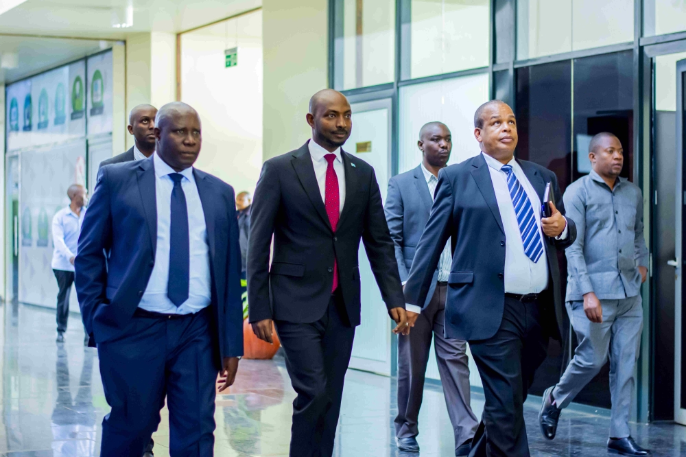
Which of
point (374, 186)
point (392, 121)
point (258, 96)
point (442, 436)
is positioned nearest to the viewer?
point (374, 186)

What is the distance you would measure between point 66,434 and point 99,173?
10.3 ft

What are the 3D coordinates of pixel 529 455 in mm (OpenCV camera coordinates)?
(871, 1064, 4461)

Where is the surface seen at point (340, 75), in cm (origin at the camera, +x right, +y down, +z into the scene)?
(-3, -169, 1058)

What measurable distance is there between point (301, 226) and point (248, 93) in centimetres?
1044

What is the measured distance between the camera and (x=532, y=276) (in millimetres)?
4562

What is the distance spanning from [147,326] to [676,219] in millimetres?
4799

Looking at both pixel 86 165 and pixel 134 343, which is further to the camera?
pixel 86 165

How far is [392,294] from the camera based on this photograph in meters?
4.80

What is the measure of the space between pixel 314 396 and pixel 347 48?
6.64 m

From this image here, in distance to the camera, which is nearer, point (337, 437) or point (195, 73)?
point (337, 437)

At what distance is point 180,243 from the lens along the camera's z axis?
156 inches

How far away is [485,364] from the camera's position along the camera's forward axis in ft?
15.1

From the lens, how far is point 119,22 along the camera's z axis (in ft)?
46.4

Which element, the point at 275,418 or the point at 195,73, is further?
the point at 195,73

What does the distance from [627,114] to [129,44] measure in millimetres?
9873

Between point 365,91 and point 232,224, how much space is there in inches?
246

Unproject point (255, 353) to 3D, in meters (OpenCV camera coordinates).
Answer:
(-1.00, 1.43, 10.95)

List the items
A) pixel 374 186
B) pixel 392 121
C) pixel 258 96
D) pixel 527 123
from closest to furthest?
pixel 374 186 → pixel 527 123 → pixel 392 121 → pixel 258 96

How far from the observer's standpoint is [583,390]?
792cm

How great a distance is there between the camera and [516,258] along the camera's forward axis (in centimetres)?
457

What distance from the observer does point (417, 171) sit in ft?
21.1

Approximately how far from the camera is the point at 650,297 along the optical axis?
24.2 feet
